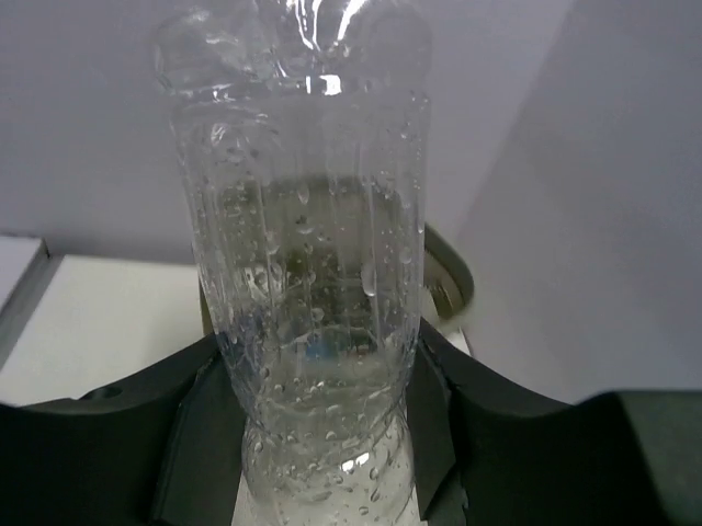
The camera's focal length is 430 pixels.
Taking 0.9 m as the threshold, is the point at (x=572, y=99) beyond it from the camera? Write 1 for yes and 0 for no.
0

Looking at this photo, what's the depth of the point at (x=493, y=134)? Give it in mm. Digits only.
708

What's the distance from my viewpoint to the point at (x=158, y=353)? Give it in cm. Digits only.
62.4

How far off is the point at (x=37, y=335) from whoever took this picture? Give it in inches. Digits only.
23.6

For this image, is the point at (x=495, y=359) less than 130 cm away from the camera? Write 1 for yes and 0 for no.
1

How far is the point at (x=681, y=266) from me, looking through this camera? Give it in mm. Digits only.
403

